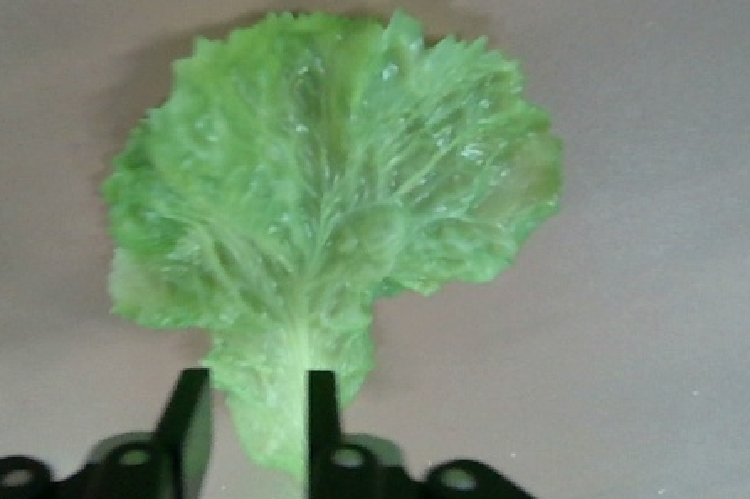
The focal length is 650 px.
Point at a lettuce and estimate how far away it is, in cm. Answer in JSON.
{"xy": [328, 163], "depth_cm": 14.6}
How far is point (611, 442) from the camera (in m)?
0.303
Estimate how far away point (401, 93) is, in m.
0.144
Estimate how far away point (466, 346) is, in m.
0.237
